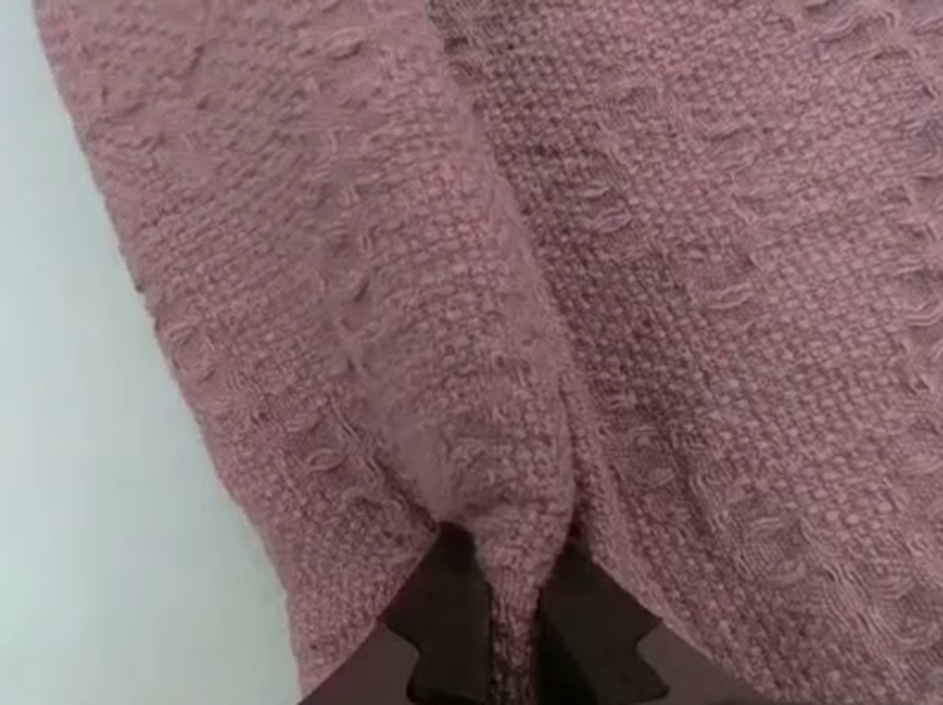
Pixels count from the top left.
The up/down offset of the cloth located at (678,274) from the tool axis, in the gripper's frame, is 3.6 centimetres up.
The fingertips would draw level with the cloth after a forward move of 2.8 centimetres.
Relative to the gripper, the cloth is on the right.
